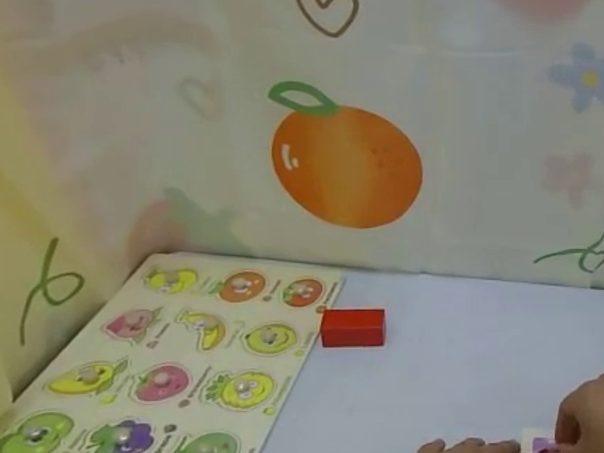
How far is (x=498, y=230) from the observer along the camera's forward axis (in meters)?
0.70

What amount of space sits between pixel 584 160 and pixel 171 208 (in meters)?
0.46

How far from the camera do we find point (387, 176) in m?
0.69

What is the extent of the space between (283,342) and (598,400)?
33.0 centimetres

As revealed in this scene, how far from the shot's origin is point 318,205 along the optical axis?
752mm

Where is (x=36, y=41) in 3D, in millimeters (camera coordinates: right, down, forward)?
(-210, -173, 650)

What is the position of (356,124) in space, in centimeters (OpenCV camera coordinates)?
(5.1, -10.8, 66.7)

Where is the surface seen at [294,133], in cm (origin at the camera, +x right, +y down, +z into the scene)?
(-0.6, -10.4, 70.9)

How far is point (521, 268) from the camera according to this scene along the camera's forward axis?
73.0 cm

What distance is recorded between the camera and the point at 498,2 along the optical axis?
1.778 ft

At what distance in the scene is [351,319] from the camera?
706 millimetres

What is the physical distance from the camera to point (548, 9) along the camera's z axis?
532 mm

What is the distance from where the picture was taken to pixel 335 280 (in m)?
0.79

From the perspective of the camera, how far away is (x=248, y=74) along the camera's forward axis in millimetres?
683
